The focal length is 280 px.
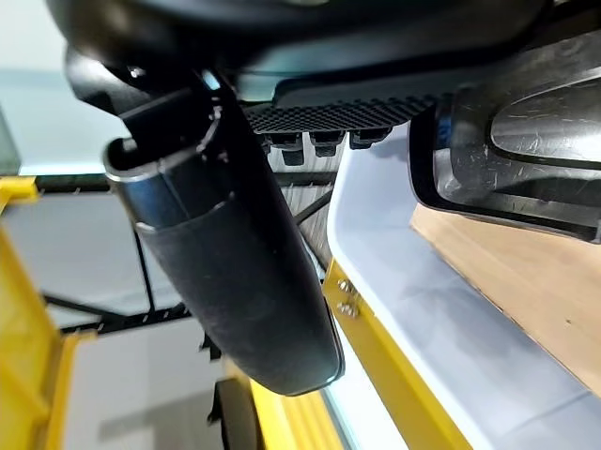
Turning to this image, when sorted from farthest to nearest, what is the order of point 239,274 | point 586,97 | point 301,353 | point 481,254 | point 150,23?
point 481,254 → point 586,97 → point 301,353 → point 239,274 → point 150,23

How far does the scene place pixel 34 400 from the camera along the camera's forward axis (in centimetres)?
41.4

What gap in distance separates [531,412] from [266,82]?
340 mm

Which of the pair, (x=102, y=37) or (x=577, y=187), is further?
(x=577, y=187)

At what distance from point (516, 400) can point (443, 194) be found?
0.678 feet

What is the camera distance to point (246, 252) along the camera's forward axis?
64 millimetres

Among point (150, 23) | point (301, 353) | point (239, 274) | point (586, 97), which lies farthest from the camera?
point (586, 97)

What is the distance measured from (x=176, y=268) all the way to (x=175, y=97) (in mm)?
35

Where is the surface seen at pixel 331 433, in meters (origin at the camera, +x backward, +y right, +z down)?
(-0.324, 0.035, 0.230)

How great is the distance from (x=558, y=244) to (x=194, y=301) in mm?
290

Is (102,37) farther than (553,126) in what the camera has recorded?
No

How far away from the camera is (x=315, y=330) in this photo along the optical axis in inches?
3.39

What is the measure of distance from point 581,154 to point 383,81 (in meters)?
0.26

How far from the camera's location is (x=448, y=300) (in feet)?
1.17

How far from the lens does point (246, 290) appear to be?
0.226 ft

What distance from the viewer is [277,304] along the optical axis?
0.07 metres

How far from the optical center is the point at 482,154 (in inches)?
11.35

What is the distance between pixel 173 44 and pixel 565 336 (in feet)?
1.05

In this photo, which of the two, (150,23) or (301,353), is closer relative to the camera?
(150,23)

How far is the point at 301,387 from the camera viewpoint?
9.9cm

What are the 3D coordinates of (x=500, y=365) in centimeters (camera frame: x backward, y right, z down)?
(-28.5, 20.0, 13.3)

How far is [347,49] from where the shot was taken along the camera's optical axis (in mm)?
47

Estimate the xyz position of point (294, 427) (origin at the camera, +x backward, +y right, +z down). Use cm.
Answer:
(-31.4, -0.7, 21.6)
